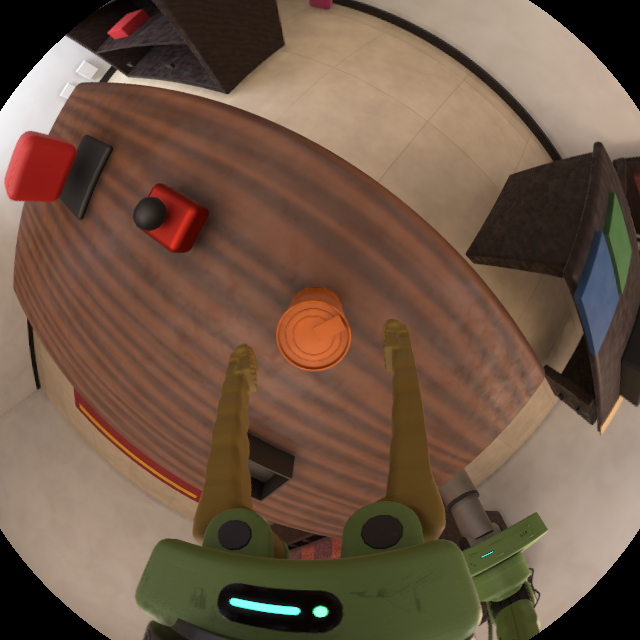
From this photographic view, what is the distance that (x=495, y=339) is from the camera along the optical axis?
0.909 feet

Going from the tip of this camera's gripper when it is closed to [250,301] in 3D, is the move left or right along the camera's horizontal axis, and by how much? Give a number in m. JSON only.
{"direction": "left", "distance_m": 0.081}

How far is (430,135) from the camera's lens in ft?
2.708

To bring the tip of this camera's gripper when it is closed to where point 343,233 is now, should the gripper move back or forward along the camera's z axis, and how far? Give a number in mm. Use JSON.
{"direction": "forward", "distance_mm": 71}

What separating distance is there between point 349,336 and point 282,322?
0.056 metres

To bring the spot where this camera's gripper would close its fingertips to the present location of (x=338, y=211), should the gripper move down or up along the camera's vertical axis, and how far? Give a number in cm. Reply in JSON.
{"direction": "up", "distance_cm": 14.1}

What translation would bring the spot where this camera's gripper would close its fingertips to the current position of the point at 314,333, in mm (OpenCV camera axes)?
(-3, -9, 17)

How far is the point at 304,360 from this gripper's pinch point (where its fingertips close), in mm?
30

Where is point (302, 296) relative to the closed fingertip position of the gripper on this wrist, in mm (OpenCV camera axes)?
(-15, -42, 39)

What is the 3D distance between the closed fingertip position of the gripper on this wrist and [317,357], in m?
0.026

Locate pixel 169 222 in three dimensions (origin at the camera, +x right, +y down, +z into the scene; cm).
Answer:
(-15.8, -10.2, 19.0)

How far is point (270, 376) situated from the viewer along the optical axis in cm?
29.2

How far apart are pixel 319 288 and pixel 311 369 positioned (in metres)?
0.095

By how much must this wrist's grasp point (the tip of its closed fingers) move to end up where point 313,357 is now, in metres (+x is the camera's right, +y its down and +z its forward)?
(-0.004, 0.012, 0.023)

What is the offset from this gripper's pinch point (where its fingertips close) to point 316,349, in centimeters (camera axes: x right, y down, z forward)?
(-0.2, 0.5, 2.1)

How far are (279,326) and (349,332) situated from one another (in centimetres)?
5.7

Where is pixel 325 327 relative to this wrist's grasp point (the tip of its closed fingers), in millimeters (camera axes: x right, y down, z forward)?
(6, -14, 13)

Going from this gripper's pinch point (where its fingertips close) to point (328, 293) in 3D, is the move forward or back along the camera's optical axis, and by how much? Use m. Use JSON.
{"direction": "forward", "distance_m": 0.063}

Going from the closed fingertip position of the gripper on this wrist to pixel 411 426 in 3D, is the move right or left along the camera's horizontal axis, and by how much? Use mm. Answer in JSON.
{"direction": "right", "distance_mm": 33}

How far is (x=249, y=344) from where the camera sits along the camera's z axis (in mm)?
280
